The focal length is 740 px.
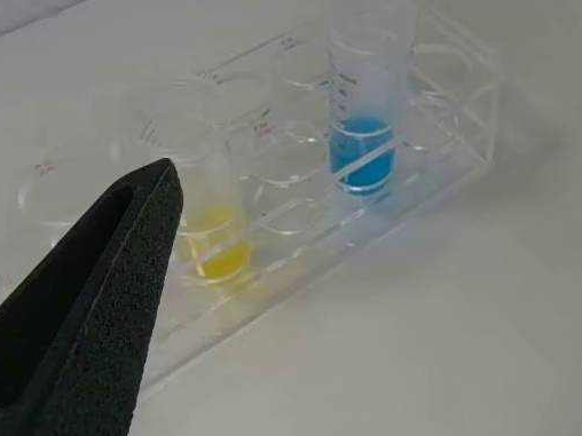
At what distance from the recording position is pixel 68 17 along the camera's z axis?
0.472 meters

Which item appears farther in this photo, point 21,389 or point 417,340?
point 417,340

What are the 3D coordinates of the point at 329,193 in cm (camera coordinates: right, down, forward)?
(2.0, -1.2, 36.4)

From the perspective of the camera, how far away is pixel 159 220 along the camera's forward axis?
11.5 centimetres

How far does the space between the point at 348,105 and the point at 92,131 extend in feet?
0.578

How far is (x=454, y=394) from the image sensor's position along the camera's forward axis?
29.8 cm

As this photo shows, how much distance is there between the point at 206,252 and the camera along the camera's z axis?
304 millimetres

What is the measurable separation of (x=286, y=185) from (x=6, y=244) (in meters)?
0.133

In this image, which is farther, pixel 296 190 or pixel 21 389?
pixel 296 190

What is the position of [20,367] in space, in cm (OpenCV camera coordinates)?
(-2.9, 1.6, 8.6)

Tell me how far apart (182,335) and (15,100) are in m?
0.189

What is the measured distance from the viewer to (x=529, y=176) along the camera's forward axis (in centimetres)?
35.8

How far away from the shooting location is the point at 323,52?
0.428 m

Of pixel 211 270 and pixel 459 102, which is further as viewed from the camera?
pixel 459 102

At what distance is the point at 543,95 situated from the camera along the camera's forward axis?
391mm

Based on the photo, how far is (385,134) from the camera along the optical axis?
0.998 feet

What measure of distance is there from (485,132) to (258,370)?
16.9cm
